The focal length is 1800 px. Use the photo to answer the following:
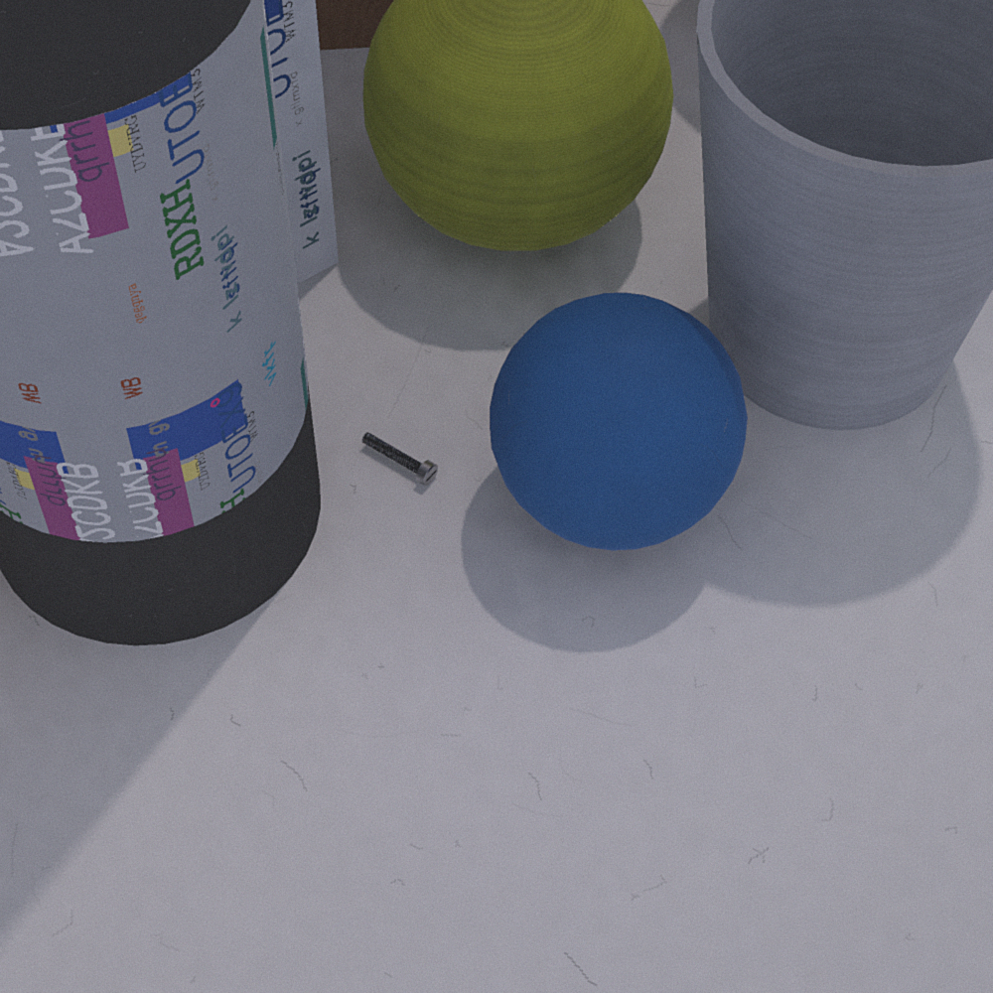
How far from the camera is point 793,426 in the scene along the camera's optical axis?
43.3 centimetres

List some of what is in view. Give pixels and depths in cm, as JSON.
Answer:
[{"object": "ball", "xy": [618, 421], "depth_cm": 36.9}]

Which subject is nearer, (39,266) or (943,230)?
(39,266)

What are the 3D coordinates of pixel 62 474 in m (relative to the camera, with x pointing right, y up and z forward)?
(-0.083, 0.004, 0.345)

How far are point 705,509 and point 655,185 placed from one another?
12.7 centimetres

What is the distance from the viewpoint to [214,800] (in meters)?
0.373

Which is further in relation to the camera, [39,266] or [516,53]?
[516,53]

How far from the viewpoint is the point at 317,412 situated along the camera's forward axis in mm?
435

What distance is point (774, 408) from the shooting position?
0.433 metres

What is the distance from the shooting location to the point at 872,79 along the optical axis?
1.398ft

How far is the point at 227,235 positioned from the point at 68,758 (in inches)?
5.00

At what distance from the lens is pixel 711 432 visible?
37.6cm

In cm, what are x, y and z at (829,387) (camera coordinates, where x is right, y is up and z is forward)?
(7.7, 2.5, 41.7)

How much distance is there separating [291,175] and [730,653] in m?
0.154

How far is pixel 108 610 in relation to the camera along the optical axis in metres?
0.384

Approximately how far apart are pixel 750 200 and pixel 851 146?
7.4 cm

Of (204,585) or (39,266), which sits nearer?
(39,266)

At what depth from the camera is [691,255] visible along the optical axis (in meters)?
0.467
